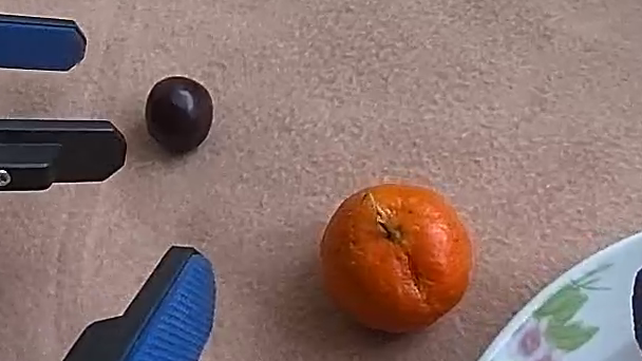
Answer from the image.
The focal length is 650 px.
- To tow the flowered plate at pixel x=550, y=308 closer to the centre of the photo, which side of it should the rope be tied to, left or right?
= left
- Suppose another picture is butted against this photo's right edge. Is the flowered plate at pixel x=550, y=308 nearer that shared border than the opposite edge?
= yes
